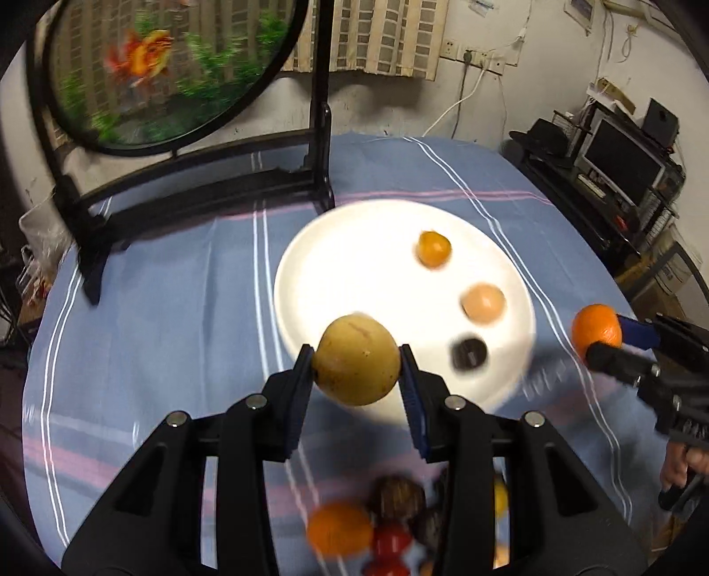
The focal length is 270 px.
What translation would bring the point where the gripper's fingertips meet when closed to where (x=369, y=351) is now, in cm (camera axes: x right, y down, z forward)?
(0.6, -0.7, -2.7)

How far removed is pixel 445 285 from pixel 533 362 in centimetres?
13.1

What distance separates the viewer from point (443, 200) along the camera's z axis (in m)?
0.365

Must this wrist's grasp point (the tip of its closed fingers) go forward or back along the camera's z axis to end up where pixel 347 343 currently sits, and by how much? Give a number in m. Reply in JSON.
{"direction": "back", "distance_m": 0.026}

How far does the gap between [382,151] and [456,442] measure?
1.536 feet

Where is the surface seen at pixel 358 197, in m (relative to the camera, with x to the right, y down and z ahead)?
(0.006, -0.113, 0.359)

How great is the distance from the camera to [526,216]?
0.366 meters

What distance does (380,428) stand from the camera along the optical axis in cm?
19.3

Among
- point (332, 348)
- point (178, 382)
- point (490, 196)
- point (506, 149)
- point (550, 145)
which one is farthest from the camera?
point (506, 149)

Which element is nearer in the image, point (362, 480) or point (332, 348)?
point (332, 348)

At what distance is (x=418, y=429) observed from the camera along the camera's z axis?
0.075m

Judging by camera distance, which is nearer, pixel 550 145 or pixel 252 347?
pixel 252 347

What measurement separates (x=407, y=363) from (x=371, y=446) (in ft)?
0.406

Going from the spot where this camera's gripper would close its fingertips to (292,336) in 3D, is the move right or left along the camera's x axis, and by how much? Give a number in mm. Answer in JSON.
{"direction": "left", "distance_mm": 48}

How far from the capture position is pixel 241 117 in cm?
75.2

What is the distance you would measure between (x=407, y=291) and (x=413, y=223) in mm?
93

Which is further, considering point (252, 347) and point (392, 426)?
point (252, 347)

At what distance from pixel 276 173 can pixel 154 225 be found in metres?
0.177

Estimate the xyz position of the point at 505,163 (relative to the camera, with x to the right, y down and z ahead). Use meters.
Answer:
(0.336, -0.261, 0.495)

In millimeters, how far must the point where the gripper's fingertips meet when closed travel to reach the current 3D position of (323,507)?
122

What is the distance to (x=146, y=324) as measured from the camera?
219 mm

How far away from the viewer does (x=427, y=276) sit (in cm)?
28.8

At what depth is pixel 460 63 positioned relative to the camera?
0.731 metres

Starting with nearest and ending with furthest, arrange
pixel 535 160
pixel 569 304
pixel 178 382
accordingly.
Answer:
1. pixel 178 382
2. pixel 569 304
3. pixel 535 160

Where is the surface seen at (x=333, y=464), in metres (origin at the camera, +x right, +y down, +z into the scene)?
(-0.016, 0.139, 0.173)

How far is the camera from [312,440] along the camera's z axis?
0.183 meters

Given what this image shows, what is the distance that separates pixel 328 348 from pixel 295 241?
0.179 metres
